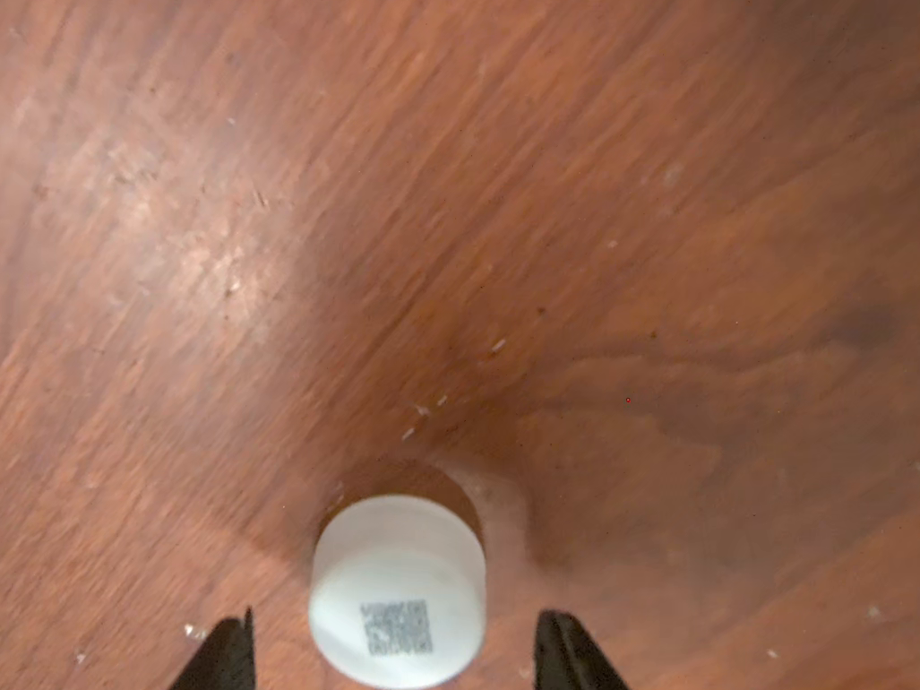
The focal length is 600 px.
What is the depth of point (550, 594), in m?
0.107
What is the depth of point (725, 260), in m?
0.085
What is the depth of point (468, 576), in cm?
9.1
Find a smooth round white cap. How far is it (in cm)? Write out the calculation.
Location: (395, 590)
Opposite edges: (309, 593), (486, 593)
Span in pixels = 486 - 309 = 177 px
Real span ≈ 2.7 cm
Distance = focal length * real span / span in pixels = 600 * 2.7 / 177 = 9.2 cm
